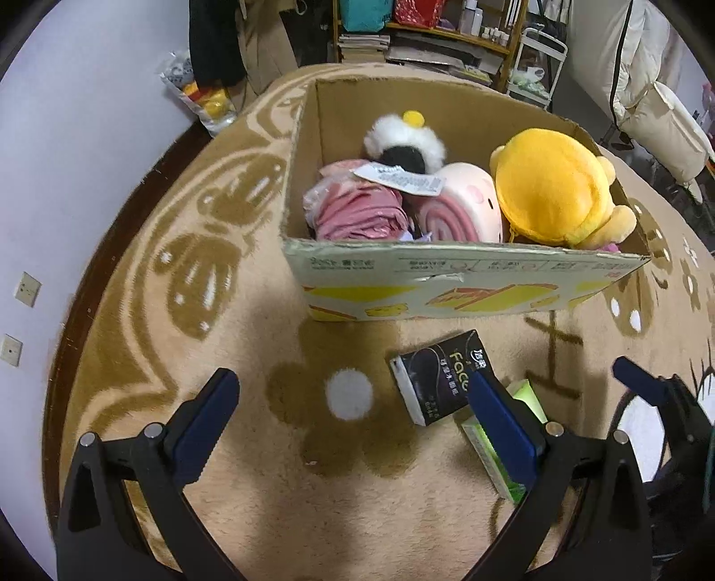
- closer to viewer the point at column 256, row 219 vs the rug at column 250, row 490: The rug at column 250, row 490.
- nearer item, the point at column 287, row 251 vs the point at column 229, row 146: The point at column 287, row 251.
- the point at column 269, row 330 camera distance: 19.4 cm.
- camera range to the point at column 216, row 430: 8.0 cm.
- distance between the rug at column 250, row 490 and the point at column 563, row 336: 28.3 cm.
- closer to camera (the point at column 552, row 146 vs the point at column 563, row 336): The point at column 552, row 146.
